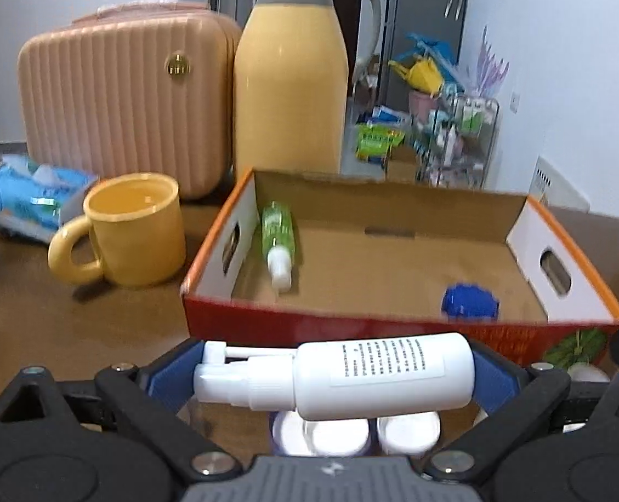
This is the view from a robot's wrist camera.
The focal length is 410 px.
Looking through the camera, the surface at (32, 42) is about 390 millimeters away.
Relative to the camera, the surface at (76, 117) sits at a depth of 444 millimeters.
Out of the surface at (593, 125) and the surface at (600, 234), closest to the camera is the surface at (600, 234).
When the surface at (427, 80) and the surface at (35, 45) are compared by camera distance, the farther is the surface at (427, 80).
